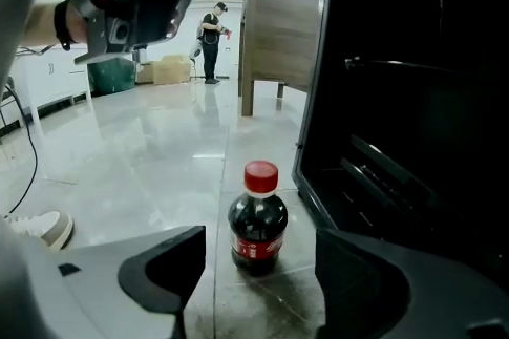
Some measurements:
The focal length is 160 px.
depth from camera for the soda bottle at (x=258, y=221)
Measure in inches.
5.3 inches, roughly.

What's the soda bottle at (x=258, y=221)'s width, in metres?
0.058 metres wide.

